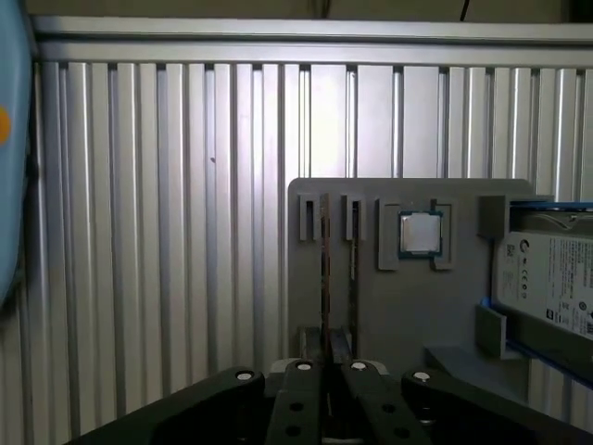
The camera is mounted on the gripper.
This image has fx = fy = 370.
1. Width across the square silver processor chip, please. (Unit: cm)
A gripper closing on the square silver processor chip needs an opening of about 3.3cm.
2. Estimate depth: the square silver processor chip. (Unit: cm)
Relative to the camera, the square silver processor chip sits at a depth of 29.7cm.
